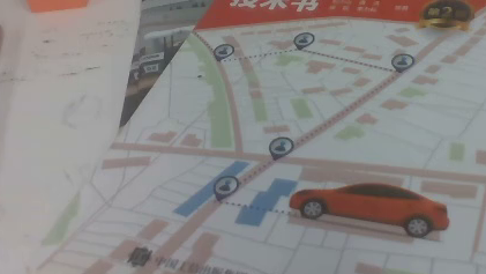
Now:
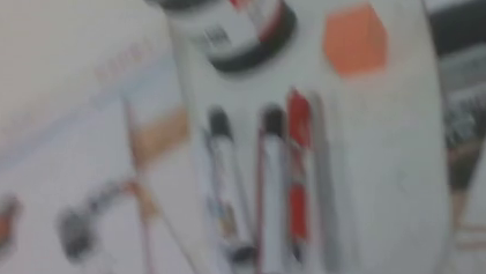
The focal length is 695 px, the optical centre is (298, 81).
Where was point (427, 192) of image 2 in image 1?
[94, 122]
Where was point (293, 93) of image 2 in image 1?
out of view
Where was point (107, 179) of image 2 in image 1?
out of view
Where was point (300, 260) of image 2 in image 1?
out of view
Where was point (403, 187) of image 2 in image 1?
[68, 117]
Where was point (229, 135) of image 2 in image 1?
out of view
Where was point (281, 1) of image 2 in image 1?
out of view
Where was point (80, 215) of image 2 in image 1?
out of view
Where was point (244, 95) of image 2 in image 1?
out of view
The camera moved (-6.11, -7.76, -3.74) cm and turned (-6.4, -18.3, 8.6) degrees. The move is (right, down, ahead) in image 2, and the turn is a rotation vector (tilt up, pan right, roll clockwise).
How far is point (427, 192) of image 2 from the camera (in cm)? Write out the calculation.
Same point in image 1: (94, 122)
Lens distortion: small
Corrected for the turn = (94, 122) rotated by (6.4, 18.3, -8.6) degrees = (323, 56)
Disparity in y = 56 - 192 = -136 px
Pixels from centre = 56 - 81 = -25 px
Depth = (focal length * move down - pixels from centre * move ahead) / disparity = (695 * (-7.76) - (-25) * (-3.74)) / (-136) = (-5393.2 - 93.5) / (-136) = -5486.7 / (-136) = 40.3 cm
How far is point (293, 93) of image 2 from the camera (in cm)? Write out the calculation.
Same point in image 1: out of view, so can't triangulate
Estimated depth ≈ 51.0 cm
